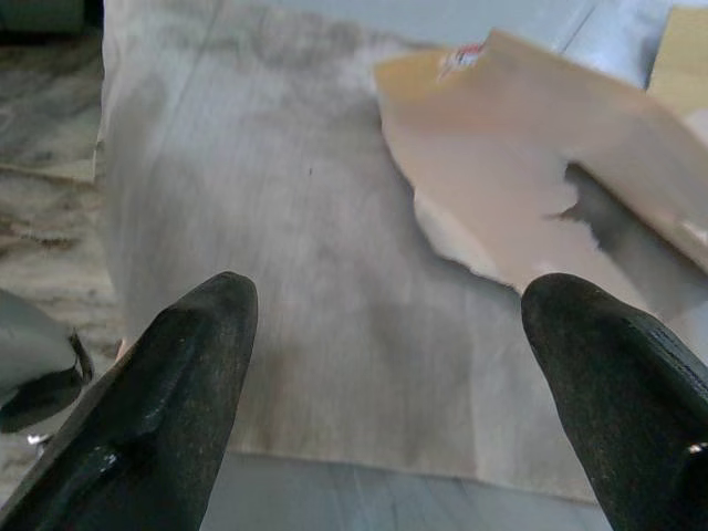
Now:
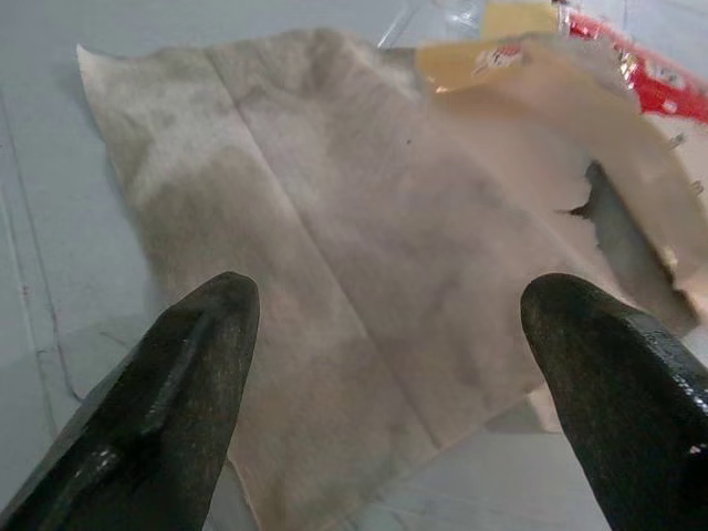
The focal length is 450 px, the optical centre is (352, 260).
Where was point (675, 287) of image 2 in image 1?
out of view
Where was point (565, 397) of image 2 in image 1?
on the gripper
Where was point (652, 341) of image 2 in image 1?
on the gripper
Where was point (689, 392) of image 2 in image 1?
on the gripper
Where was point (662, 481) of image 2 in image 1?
on the gripper
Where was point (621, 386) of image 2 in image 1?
on the gripper
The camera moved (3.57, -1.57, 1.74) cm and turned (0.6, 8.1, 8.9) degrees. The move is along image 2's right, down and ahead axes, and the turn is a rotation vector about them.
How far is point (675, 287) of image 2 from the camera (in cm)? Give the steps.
Match in image 1: out of view, so can't triangulate
Depth by eye ≈ 14.0 cm
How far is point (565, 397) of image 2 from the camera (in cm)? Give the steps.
Match in image 1: it moves with the camera, so can't triangulate
Depth by eye ≈ 8.3 cm
